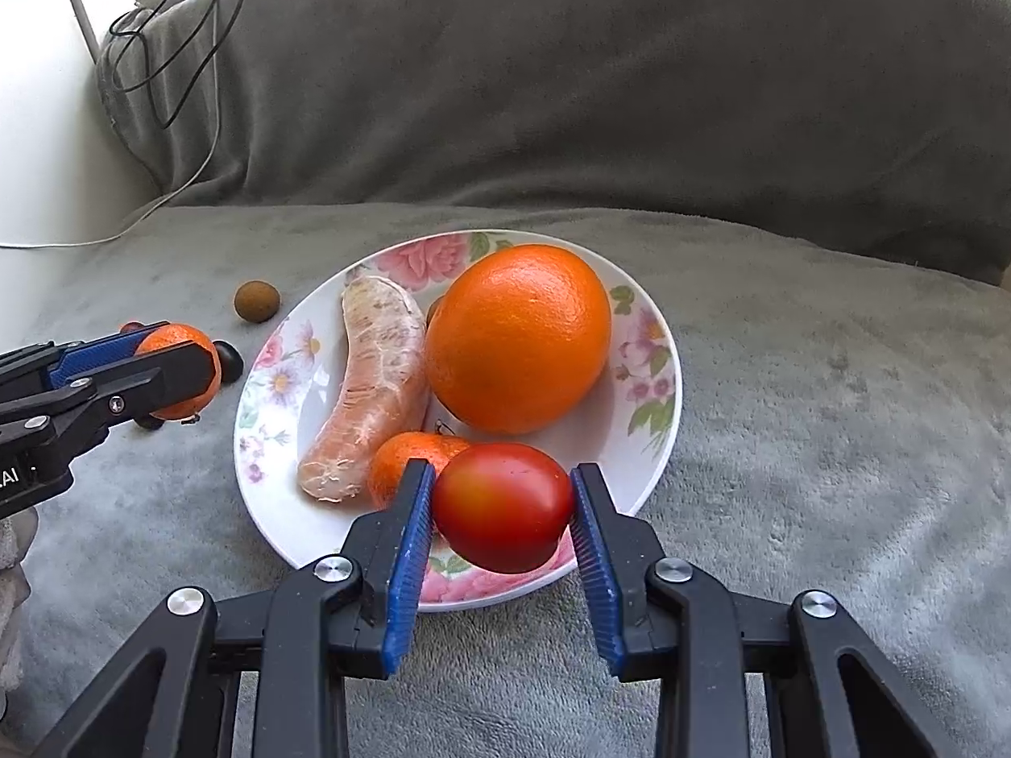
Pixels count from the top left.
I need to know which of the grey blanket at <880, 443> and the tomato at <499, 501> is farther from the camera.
The grey blanket.
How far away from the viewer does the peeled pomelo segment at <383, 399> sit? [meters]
0.186 meters.
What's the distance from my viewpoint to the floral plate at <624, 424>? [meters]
0.173 meters.
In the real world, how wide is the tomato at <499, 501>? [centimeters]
3.1 centimeters.
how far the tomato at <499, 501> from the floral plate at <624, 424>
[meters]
0.083 meters.
